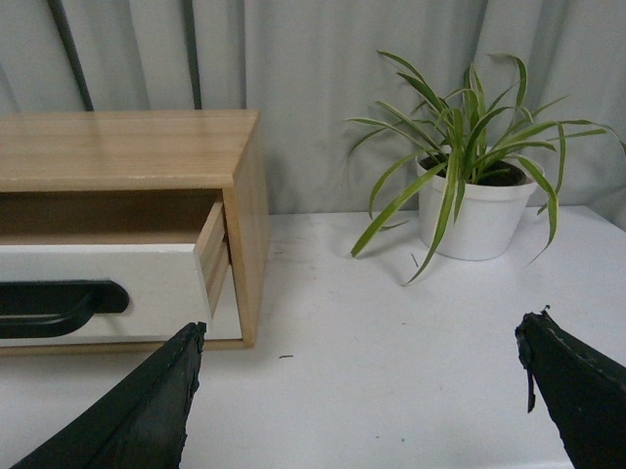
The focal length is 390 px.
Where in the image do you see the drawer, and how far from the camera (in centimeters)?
(98, 287), 26.3 centimeters

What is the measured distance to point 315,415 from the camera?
1.197 ft

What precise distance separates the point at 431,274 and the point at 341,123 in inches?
10.69

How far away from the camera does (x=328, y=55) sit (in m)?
0.562

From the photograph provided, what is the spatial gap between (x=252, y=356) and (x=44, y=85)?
19.15 inches

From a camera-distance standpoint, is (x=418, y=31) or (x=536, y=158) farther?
(x=536, y=158)

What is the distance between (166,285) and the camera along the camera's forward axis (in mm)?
266

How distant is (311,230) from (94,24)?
1.391 feet

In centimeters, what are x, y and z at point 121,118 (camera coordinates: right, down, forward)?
(-24.9, -15.7, 50.3)

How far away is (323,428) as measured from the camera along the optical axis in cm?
35.4

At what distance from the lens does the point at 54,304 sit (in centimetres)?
25.0

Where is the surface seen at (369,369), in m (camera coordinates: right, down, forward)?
(0.059, 0.138, 0.411)

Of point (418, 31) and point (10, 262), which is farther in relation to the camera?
point (418, 31)

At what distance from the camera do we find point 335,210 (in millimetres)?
713

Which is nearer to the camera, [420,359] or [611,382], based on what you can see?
[611,382]

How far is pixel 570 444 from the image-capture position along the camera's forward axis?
0.274 feet

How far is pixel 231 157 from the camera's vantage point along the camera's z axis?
36.6cm

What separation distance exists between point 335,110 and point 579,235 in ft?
1.489
